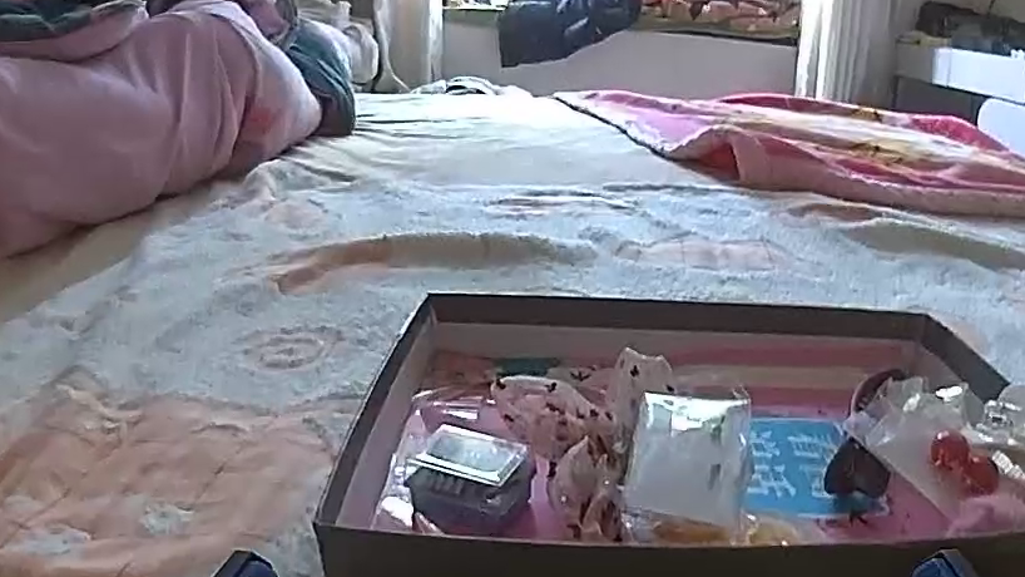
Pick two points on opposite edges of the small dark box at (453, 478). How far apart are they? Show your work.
Actual span ≈ 4.9 cm
Opposite edges: (407, 468), (529, 496)
Span in pixels = √((529 − 407)² + (496 − 468)²) = 125 px
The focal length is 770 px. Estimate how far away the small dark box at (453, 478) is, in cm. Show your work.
Depth = focal length × actual span ÷ span in pixels = 770 × 4.9 ÷ 125 = 30.2 cm
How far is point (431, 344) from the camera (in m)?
0.424
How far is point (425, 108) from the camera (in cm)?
148.9
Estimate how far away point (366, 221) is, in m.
0.689
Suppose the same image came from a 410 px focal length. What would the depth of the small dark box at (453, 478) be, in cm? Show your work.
Depth = focal length × actual span ÷ span in pixels = 410 × 4.9 ÷ 125 = 16.1 cm
